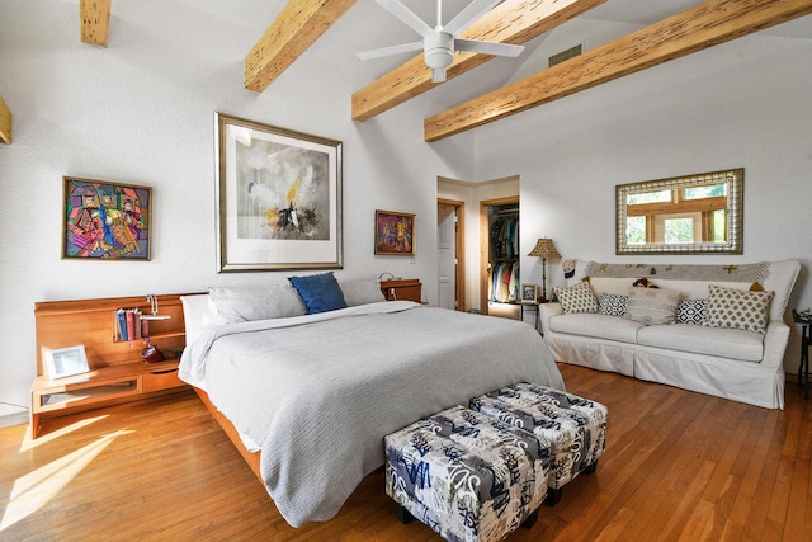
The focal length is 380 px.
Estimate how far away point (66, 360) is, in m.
2.521
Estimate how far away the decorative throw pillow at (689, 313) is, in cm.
350.0
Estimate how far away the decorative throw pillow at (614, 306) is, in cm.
395.7
